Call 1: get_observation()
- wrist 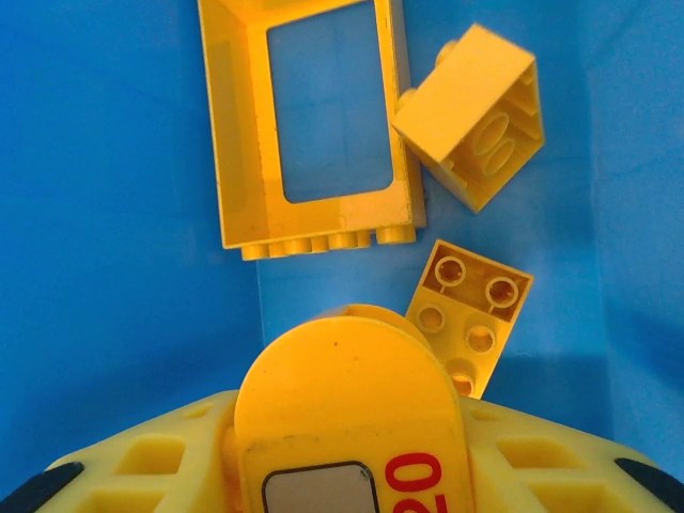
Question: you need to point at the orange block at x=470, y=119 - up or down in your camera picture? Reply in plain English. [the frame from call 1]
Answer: Up.

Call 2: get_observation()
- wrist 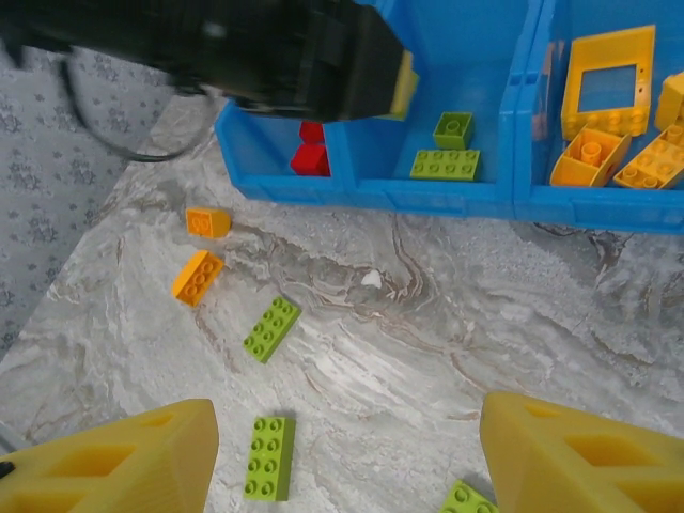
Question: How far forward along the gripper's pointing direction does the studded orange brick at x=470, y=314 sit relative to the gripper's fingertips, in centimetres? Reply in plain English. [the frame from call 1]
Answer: The studded orange brick at x=470, y=314 is 3.9 centimetres ahead.

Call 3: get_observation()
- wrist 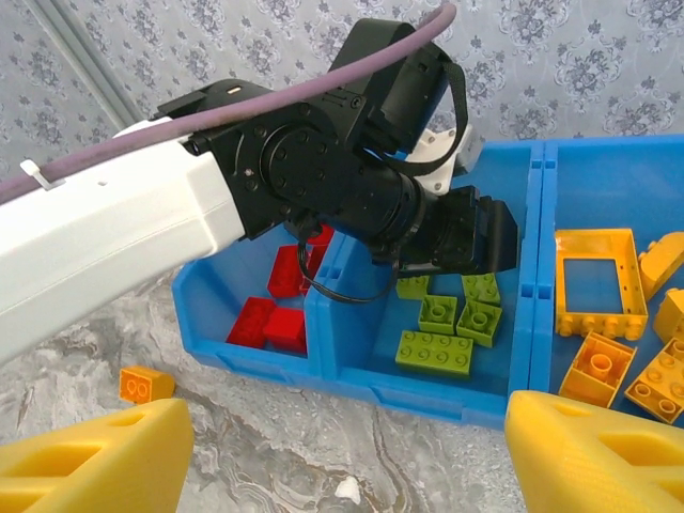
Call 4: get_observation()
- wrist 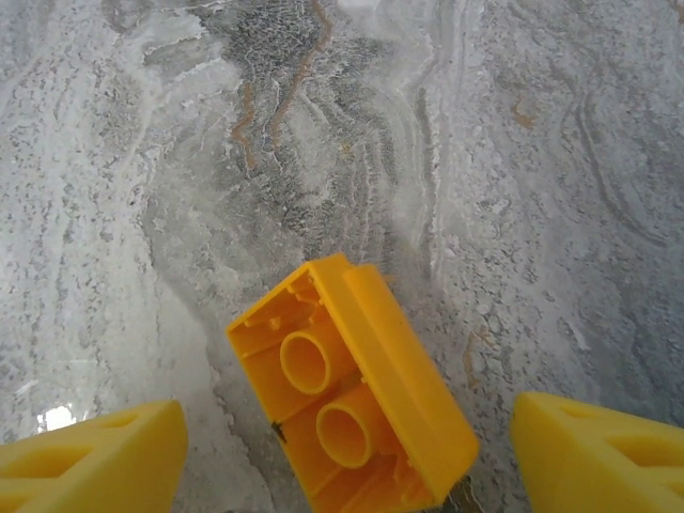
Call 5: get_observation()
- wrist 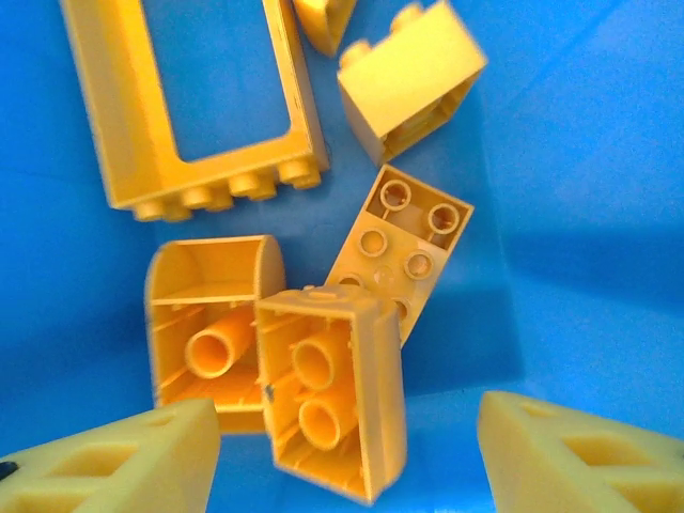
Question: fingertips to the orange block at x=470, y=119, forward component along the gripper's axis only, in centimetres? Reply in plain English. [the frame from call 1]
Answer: Around 3.4 centimetres to go.

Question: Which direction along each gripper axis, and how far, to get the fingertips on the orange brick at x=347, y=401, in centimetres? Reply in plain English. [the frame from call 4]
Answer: Looks like 0.0 centimetres left, 1.2 centimetres up and 0.8 centimetres back.

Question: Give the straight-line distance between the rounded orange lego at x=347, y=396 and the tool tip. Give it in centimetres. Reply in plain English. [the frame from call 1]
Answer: I estimate 3.3 centimetres.

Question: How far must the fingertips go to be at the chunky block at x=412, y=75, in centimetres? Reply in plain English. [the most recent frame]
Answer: Something like 8.1 centimetres.

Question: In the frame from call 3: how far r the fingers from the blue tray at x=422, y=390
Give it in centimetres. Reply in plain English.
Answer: 23.1 centimetres, roughly.

